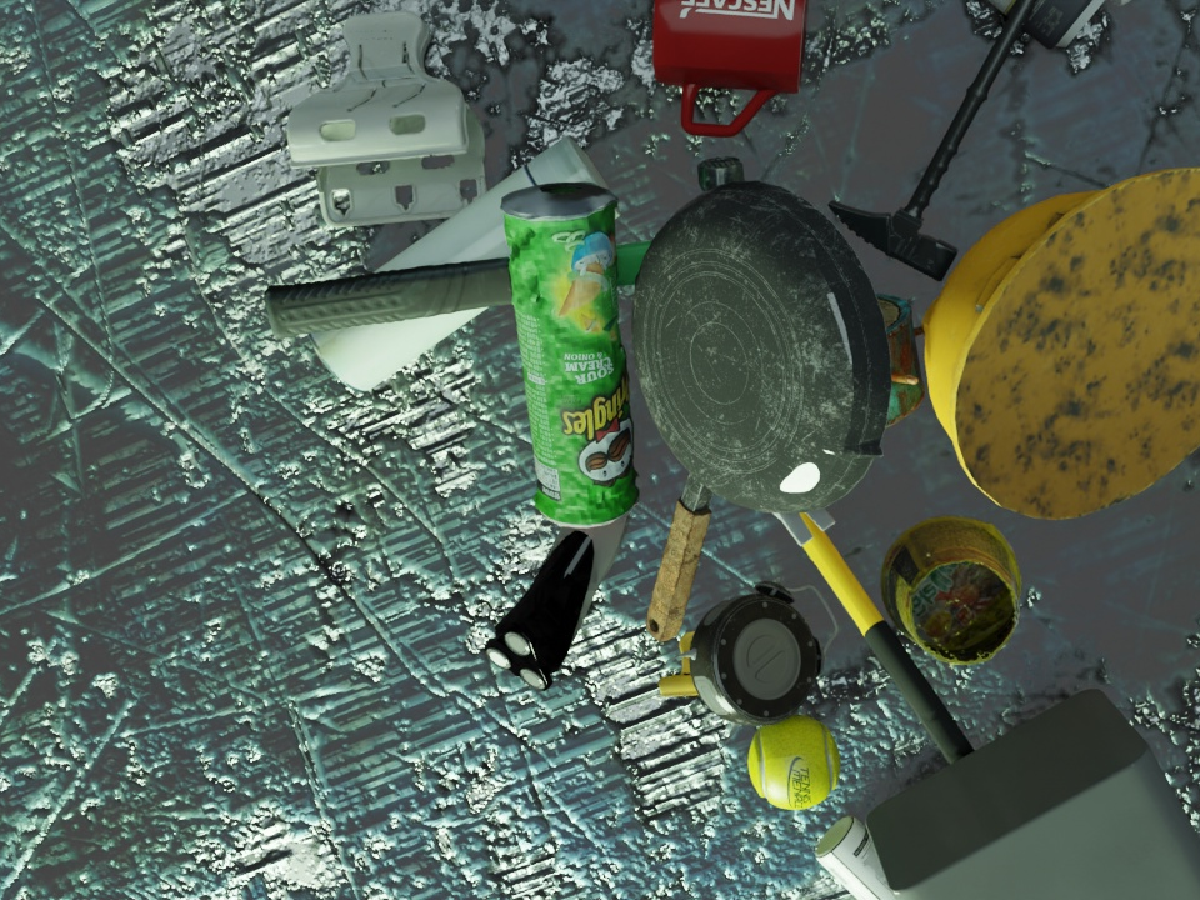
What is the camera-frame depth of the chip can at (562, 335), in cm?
74.6
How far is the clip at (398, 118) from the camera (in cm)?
79.7
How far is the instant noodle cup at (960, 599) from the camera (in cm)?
77.3
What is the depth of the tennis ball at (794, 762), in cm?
81.4
